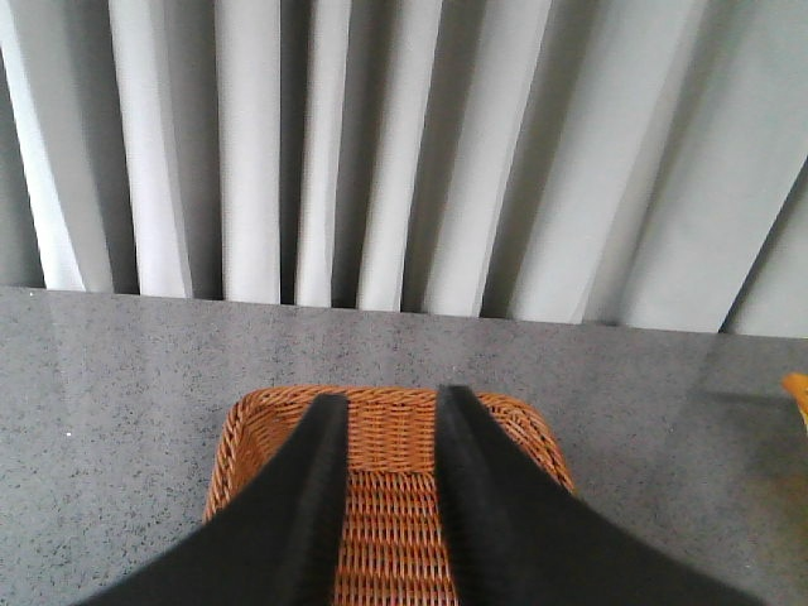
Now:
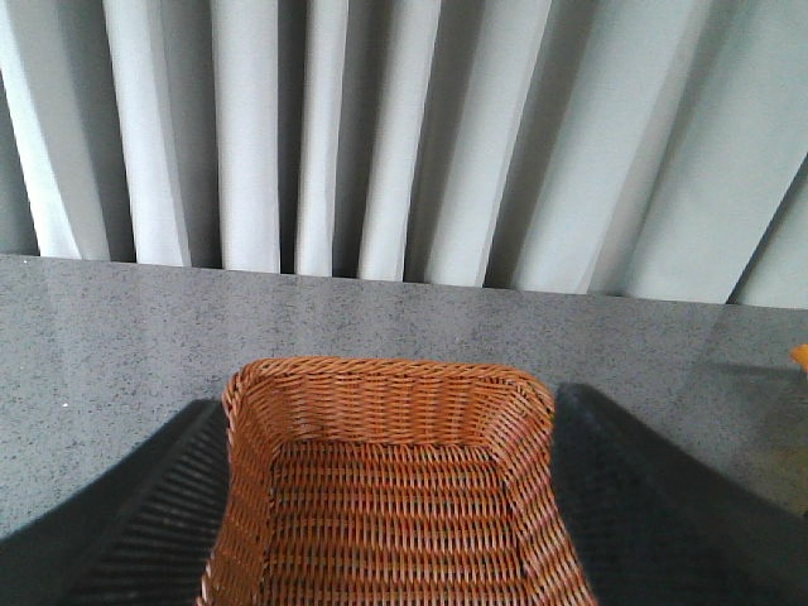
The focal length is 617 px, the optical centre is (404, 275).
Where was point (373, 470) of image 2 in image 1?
[371, 498]
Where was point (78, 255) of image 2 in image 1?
[83, 287]
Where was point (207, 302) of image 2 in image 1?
[209, 333]
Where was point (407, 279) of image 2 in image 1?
[404, 309]
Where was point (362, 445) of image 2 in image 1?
[361, 473]
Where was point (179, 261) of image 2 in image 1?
[182, 293]
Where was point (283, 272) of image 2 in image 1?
[283, 302]
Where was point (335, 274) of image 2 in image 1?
[334, 305]
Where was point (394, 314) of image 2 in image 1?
[392, 344]
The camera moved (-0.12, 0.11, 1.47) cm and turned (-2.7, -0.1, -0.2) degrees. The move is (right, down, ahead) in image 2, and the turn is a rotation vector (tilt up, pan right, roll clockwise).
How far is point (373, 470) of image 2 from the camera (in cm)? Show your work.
In image 1: (371, 498)
Lens distortion: small
With the camera's turn undone = (371, 498) rotated by (2.7, 0.1, 0.2) degrees = (372, 466)
Disparity in y = 466 - 470 = -4 px, too small to triangulate
Depth ~ 46.6 cm
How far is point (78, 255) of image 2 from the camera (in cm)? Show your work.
In image 1: (83, 287)
Lens distortion: small
With the camera's turn undone = (83, 287) rotated by (2.7, 0.1, 0.2) degrees = (84, 257)
Disparity in x = 84 - 78 = 6 px, too small to triangulate
Depth ~ 64.7 cm
